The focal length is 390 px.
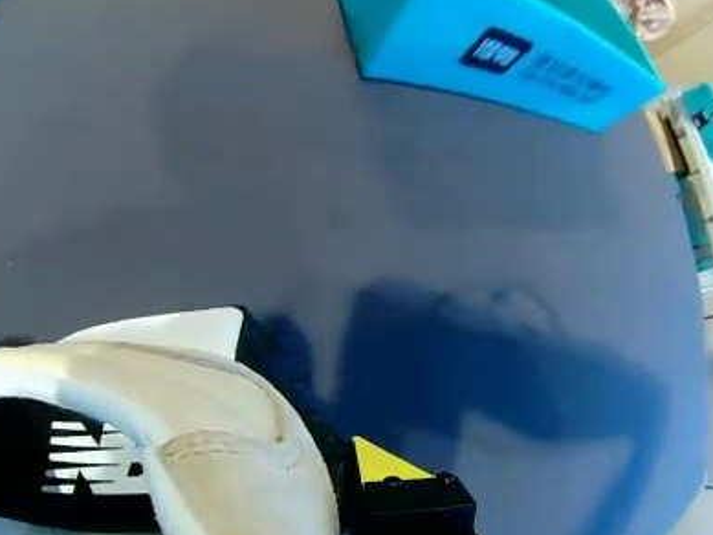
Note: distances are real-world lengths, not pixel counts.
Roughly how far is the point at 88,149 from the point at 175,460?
0.259m

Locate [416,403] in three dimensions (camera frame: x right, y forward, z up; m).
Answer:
(0.045, 0.262, -0.097)

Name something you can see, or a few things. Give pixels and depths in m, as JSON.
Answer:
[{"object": "shoe", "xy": [171, 435], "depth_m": 0.062}]

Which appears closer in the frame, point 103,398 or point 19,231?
point 103,398

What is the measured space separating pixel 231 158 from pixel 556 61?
311 millimetres

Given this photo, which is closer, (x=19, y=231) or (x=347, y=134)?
(x=19, y=231)

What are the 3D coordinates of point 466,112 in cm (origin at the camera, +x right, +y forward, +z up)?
(11.1, 35.3, 15.5)

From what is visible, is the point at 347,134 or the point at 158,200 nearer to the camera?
the point at 158,200

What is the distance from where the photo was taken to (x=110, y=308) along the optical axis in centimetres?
20.6

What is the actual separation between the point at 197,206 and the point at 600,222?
43.1cm

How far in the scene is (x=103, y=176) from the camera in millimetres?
222

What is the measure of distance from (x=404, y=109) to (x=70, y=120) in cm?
27.9

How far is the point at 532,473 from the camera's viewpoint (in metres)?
0.285

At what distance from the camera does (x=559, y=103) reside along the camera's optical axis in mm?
375

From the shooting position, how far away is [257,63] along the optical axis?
0.286 metres

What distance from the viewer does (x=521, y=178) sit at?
0.358 m

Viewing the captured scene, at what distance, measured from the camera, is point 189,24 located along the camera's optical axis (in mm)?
274

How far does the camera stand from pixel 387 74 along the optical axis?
0.316 metres
